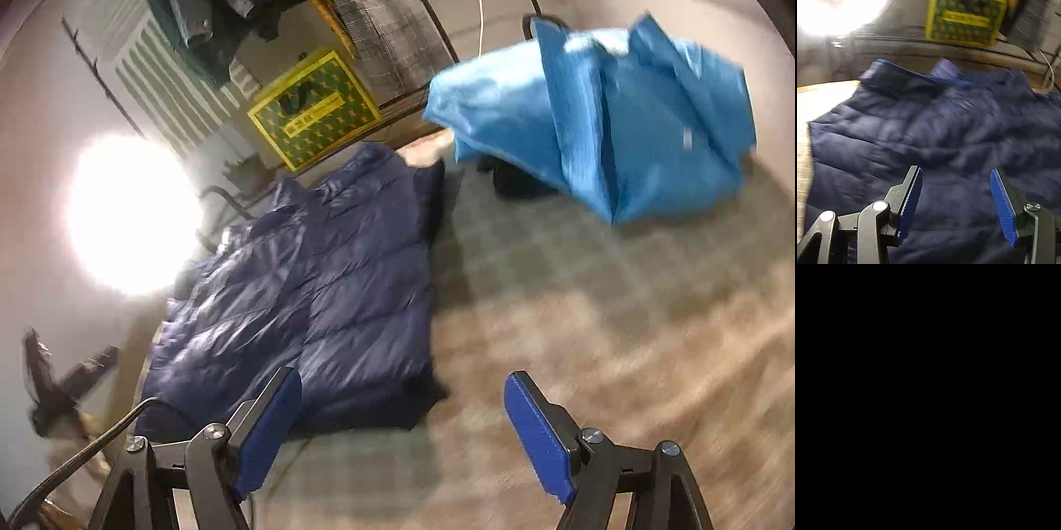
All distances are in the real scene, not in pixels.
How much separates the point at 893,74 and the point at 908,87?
0.038m

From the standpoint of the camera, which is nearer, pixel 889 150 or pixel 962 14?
pixel 889 150

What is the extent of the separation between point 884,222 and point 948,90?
0.284m

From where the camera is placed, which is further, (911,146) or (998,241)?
(911,146)

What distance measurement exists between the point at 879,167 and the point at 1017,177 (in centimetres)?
17.8

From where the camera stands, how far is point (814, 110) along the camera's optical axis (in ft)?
1.044

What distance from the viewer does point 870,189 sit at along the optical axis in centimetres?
20.1

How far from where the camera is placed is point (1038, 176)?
21.6 cm

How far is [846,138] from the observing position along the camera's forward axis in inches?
9.88

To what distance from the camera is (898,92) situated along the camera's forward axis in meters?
0.317

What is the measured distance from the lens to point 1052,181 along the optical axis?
0.210 m

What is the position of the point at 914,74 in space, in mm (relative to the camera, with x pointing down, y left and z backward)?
(-108, 29, -335)

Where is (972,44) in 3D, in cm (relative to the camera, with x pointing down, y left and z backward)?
(-43.1, -20.3, -81.0)

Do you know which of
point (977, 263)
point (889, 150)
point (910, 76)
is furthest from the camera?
point (910, 76)

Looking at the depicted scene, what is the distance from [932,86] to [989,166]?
0.591 ft

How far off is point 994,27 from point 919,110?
71.7 centimetres

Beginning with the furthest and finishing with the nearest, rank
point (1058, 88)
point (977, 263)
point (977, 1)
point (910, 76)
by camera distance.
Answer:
point (1058, 88) → point (977, 1) → point (910, 76) → point (977, 263)

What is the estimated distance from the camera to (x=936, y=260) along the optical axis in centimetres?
15.4

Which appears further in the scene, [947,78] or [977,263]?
[947,78]

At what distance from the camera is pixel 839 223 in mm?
72

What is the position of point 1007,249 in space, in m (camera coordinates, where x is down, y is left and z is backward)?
(0.132, -0.081, -0.159)

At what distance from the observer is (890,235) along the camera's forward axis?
6.7 cm

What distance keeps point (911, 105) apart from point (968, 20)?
0.652 metres
